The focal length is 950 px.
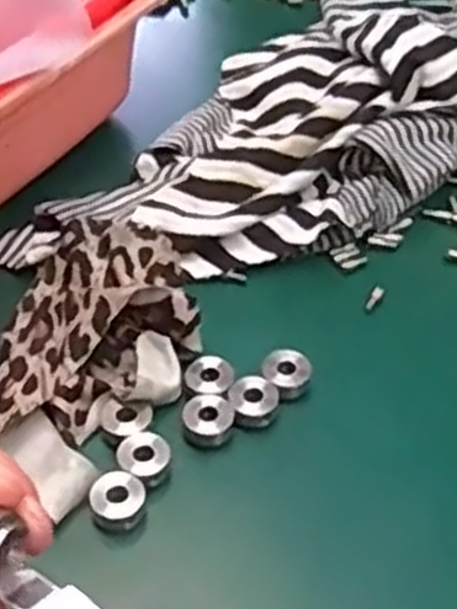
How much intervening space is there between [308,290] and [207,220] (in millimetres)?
57

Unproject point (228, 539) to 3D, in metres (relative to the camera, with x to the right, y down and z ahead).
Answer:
(0.000, 0.087, 0.348)

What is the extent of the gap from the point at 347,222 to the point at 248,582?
0.585 feet

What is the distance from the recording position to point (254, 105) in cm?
51.5

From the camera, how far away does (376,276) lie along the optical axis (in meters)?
0.434

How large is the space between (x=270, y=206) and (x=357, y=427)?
0.386 ft

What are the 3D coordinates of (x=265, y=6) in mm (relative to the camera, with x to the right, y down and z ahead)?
(24, -193, 619)

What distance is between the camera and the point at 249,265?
432 millimetres

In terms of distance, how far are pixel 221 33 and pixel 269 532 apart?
1.194ft

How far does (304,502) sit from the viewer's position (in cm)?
35.7

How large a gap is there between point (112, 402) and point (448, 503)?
13.5 centimetres

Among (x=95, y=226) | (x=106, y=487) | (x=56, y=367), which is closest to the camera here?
(x=106, y=487)

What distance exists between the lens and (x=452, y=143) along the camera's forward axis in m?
0.469

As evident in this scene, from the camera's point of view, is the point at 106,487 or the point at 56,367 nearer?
the point at 106,487

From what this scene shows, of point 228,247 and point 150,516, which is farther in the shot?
point 228,247

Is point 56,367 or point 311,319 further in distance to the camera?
point 311,319

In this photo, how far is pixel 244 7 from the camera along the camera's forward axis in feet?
2.032

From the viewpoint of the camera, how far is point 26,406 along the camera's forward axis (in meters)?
0.362

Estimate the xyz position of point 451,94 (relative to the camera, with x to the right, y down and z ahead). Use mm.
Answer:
(110, -104, 469)

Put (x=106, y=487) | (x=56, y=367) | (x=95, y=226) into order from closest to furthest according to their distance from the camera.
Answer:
(x=106, y=487)
(x=56, y=367)
(x=95, y=226)

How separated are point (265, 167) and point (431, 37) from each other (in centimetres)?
11.1

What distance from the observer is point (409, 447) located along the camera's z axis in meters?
0.374

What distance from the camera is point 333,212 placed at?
0.442 metres
